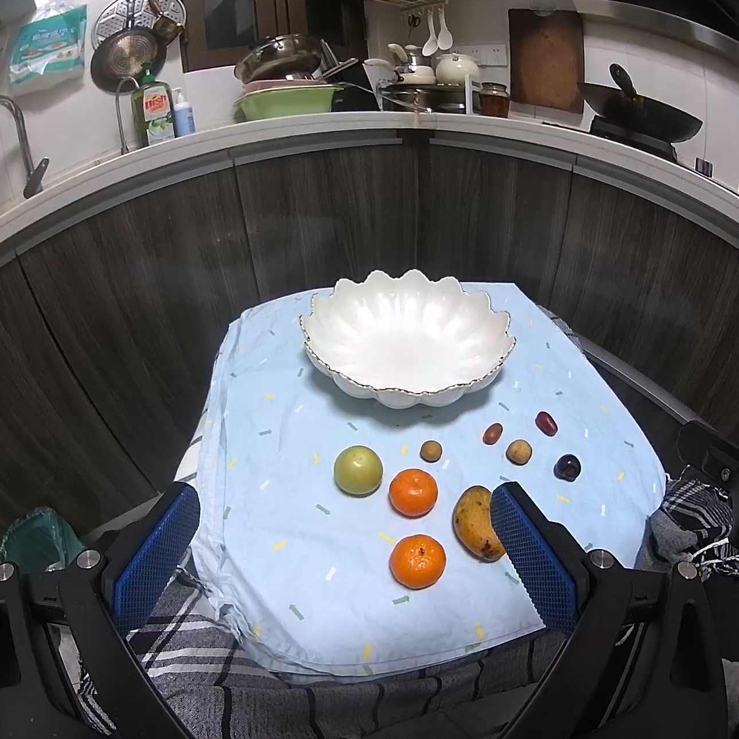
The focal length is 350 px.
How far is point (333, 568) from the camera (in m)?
0.283
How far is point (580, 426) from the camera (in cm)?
37.3
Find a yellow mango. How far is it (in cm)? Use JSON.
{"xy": [474, 531], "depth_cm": 27.0}
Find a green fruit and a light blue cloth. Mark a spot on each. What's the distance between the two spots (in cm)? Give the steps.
Green fruit: pixel (358, 469), depth ≈ 32.1 cm
Light blue cloth: pixel (292, 591), depth ≈ 26.7 cm
Gap across the image ≈ 11.7 cm
Depth gap = 32.1 - 26.7 = 5.4 cm
Straight-line distance = √(gap across the image² + depth gap²) = √(11.7² + 5.4²) = 12.9 cm
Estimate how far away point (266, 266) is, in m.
0.653
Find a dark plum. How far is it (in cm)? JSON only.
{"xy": [566, 468], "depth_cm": 31.7}
